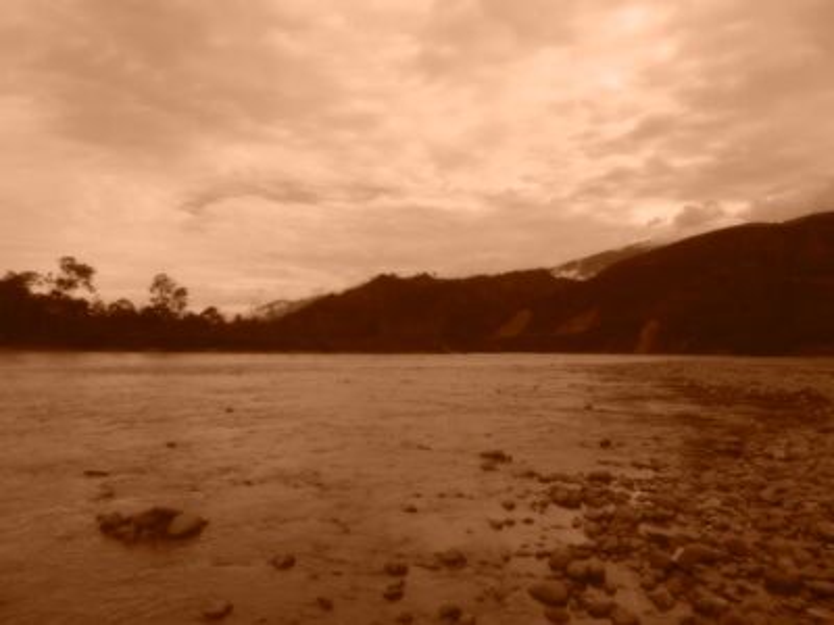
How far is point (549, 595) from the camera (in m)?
2.982
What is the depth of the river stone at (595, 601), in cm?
289.4
